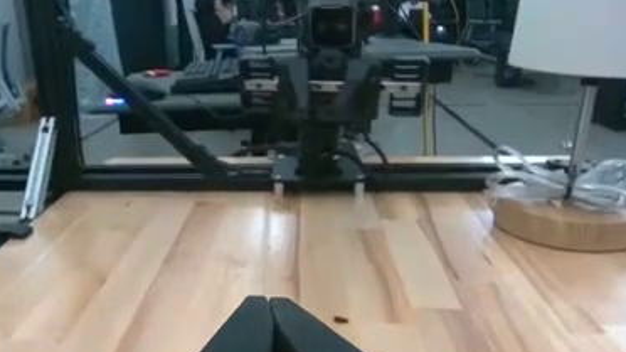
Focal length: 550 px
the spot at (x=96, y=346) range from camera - 39.2 centimetres
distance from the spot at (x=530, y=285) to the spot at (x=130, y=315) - 35.4 centimetres
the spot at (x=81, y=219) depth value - 64.5 centimetres
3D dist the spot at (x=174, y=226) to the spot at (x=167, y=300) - 17.5 centimetres
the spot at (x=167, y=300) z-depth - 46.1 centimetres
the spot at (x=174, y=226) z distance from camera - 62.5 centimetres
